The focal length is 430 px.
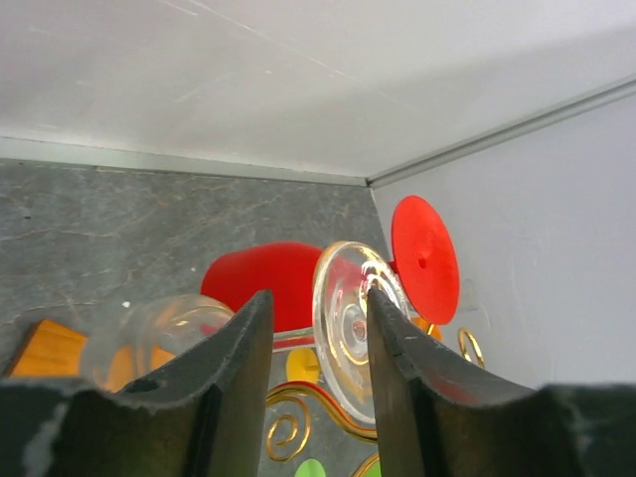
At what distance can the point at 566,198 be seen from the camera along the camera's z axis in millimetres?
805

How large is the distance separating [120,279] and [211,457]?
445mm

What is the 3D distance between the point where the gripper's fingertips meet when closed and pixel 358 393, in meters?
0.040

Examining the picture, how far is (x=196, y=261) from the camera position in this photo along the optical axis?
1.786 ft

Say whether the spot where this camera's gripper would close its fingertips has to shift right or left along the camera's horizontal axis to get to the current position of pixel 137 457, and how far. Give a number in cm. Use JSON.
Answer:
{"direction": "left", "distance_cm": 2.0}

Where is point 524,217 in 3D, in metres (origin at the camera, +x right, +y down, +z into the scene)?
(0.415, -0.043, 0.852)

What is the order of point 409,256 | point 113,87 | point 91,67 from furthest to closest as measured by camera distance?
point 113,87
point 91,67
point 409,256

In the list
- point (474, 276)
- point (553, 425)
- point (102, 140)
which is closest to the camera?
point (553, 425)

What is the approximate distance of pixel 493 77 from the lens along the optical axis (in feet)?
1.909

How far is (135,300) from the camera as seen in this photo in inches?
18.38

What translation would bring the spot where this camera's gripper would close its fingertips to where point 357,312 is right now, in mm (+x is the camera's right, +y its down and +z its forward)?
(14, 11, 24)

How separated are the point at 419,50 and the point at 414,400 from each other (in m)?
0.464

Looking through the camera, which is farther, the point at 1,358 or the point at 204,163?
the point at 204,163

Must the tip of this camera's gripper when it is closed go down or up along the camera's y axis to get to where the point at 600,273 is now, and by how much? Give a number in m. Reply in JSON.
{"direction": "down", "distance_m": 0.047}

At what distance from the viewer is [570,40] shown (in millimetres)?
526

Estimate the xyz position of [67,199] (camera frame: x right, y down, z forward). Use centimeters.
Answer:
(-25.4, -4.0, 43.7)

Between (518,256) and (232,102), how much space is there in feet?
2.171

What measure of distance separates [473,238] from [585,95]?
336mm

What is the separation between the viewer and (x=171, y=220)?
20.90 inches

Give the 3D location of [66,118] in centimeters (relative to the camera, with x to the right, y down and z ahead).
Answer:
(-24.2, -11.5, 41.6)

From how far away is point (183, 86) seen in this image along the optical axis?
416 millimetres

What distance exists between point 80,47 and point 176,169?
0.242 meters

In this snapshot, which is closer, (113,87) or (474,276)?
(113,87)

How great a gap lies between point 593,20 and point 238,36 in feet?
1.356

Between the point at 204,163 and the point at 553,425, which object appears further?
the point at 204,163

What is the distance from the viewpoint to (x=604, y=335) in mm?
782

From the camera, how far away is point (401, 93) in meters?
0.565
